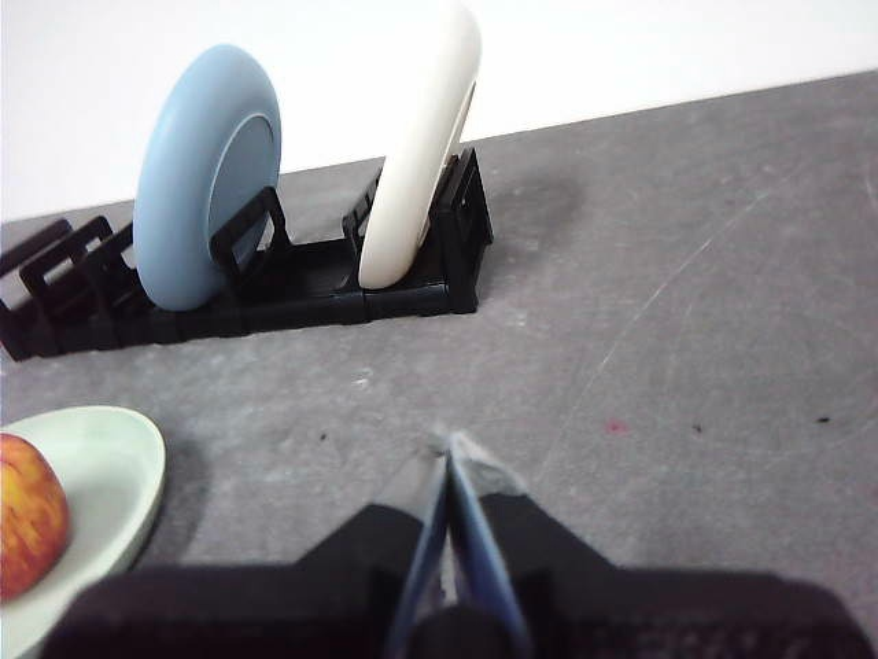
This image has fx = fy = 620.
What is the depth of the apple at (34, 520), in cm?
28.8
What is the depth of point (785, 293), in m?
0.360
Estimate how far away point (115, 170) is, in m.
0.873
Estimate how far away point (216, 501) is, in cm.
32.4
